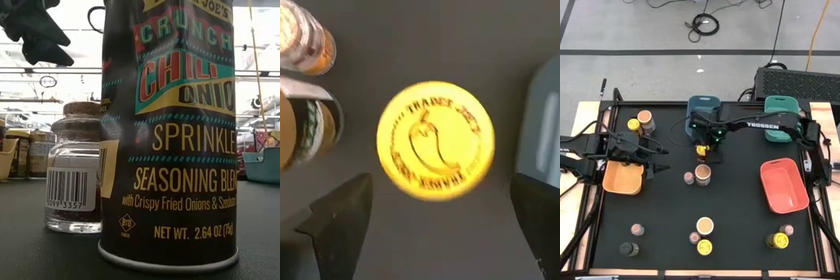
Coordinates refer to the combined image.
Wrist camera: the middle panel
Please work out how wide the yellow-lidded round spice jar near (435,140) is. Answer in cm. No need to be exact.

5 cm.

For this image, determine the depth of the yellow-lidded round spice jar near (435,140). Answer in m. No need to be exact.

0.10 m.

